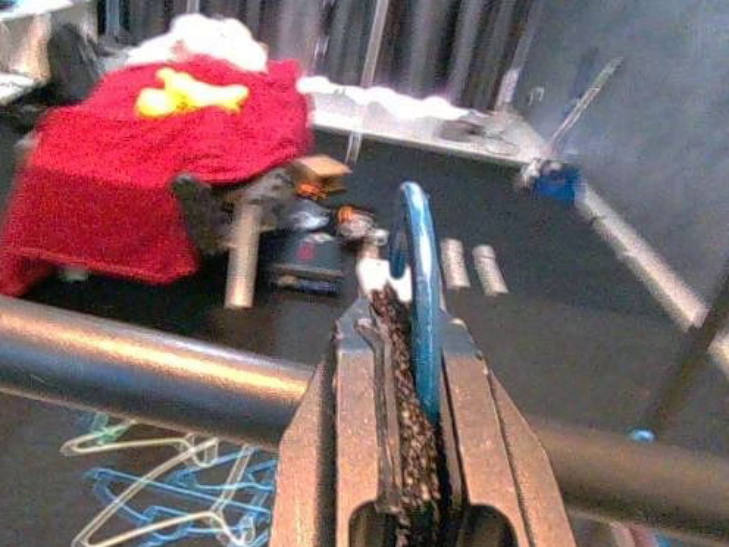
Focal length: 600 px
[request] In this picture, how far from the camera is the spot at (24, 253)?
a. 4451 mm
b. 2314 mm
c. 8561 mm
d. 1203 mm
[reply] d
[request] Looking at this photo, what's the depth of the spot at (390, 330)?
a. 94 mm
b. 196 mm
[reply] a
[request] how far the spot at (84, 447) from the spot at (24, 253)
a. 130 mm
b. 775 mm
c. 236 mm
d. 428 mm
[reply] d
